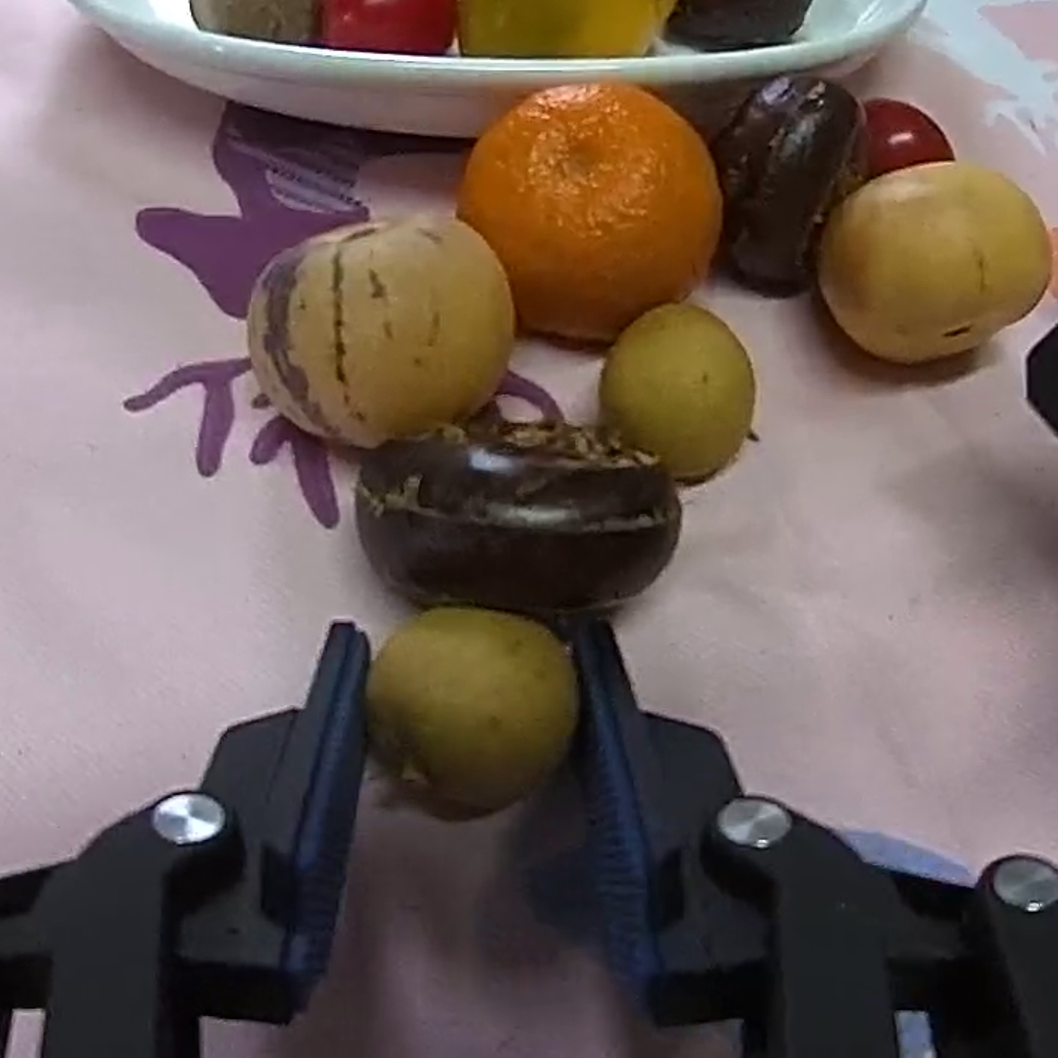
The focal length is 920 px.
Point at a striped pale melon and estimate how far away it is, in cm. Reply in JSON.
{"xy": [381, 329], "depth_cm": 12.5}
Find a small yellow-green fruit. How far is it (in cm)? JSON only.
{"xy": [471, 729], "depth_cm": 10.3}
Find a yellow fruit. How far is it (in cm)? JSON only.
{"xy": [934, 262], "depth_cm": 14.0}
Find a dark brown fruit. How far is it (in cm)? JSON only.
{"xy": [516, 520], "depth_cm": 11.2}
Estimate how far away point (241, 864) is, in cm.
7.7
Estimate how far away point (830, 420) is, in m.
0.158
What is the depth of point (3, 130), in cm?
21.0
